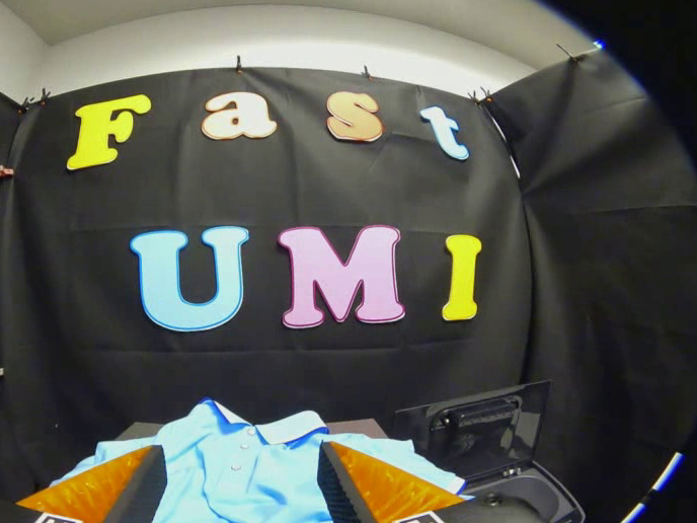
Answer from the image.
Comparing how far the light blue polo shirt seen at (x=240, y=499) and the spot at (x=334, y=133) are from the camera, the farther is the spot at (x=334, y=133).
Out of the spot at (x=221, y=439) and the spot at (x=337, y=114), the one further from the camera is the spot at (x=337, y=114).
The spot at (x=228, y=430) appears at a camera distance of 334 mm.
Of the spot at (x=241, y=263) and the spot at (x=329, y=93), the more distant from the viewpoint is the spot at (x=329, y=93).
